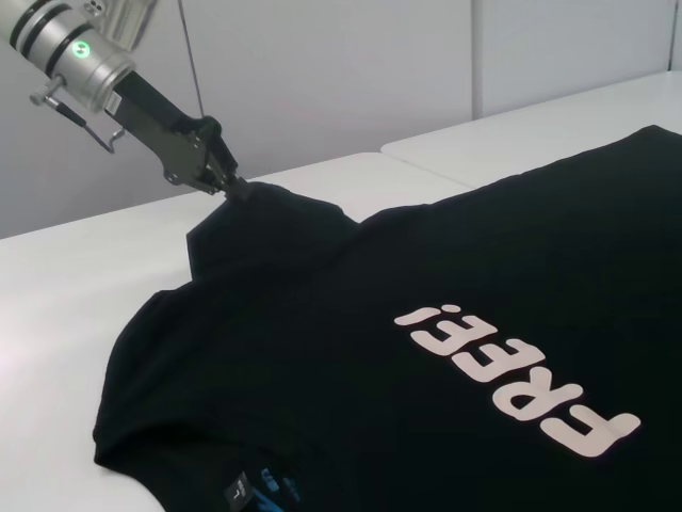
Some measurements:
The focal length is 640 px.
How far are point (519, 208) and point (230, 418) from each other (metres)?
Somewhere around 0.371 metres.
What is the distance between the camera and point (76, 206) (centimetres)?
75.7 centimetres, roughly.
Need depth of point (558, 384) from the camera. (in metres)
That's 0.379 metres.
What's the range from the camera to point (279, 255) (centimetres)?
The depth is 54.7 centimetres.
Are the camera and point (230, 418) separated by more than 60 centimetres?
Nope
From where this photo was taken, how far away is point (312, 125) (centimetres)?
Depth: 86.2 centimetres.
